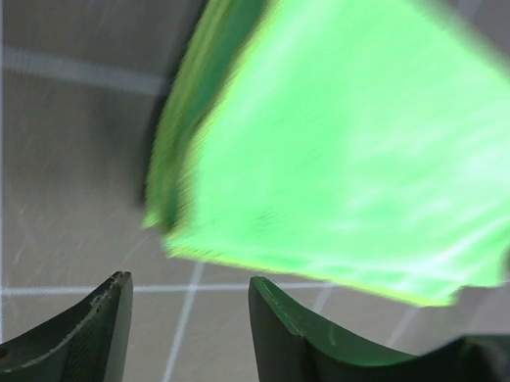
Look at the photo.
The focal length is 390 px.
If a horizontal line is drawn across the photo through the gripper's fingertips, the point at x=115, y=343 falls below it.
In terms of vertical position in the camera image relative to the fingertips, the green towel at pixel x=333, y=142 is further up.
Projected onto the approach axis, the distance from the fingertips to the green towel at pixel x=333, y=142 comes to 72 millimeters.
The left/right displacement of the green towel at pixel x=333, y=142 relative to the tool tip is 69 millimeters to the right.
